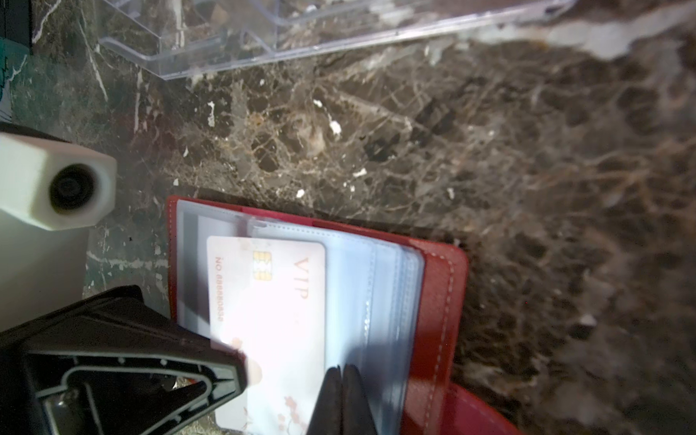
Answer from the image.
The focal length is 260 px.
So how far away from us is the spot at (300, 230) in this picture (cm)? approx. 10 cm
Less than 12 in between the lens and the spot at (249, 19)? yes
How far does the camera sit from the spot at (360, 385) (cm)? approx. 8 cm
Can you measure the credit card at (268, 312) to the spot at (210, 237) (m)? approx. 0.04 m
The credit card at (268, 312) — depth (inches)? approx. 4 in
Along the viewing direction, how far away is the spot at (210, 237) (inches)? approx. 5 in
